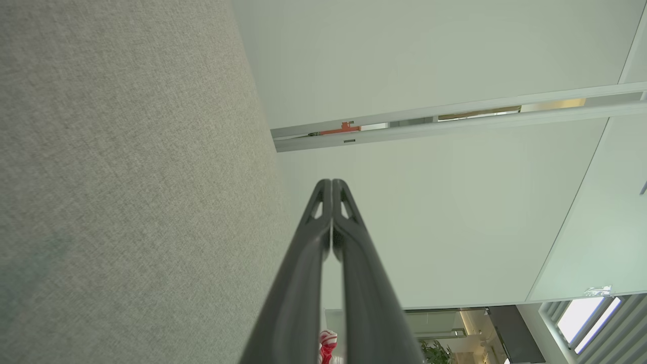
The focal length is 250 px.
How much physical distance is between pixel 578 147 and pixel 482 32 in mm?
472

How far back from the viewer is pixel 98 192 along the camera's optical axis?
0.134 meters

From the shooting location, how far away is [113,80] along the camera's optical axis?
0.484ft

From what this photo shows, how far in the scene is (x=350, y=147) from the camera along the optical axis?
0.761 metres

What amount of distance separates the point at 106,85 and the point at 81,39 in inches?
1.04

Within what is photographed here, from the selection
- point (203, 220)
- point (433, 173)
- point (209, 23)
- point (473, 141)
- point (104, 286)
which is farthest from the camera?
point (433, 173)

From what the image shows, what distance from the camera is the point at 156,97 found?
0.179 metres

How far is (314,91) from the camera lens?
693 millimetres

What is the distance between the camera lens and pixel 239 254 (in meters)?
0.266

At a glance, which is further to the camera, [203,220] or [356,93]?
[356,93]

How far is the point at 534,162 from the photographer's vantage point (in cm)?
73.6

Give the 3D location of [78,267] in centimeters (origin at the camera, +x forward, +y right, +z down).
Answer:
(12.2, -12.8, 4.9)

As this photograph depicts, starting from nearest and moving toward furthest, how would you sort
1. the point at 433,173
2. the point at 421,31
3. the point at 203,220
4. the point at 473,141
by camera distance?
1. the point at 203,220
2. the point at 421,31
3. the point at 473,141
4. the point at 433,173

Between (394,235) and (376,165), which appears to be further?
(394,235)

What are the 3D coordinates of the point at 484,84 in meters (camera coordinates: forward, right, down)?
(0.646, 0.431, -0.237)

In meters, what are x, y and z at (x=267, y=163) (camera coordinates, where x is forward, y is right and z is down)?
(0.371, -0.084, -0.015)

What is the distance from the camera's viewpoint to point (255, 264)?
298mm

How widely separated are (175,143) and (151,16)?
0.321ft

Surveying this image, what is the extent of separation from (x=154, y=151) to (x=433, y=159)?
0.749 metres

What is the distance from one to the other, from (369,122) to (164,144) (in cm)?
61.5

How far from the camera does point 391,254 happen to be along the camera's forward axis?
0.979 m

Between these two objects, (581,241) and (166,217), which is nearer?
(166,217)

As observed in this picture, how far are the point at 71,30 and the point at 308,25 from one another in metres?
0.576
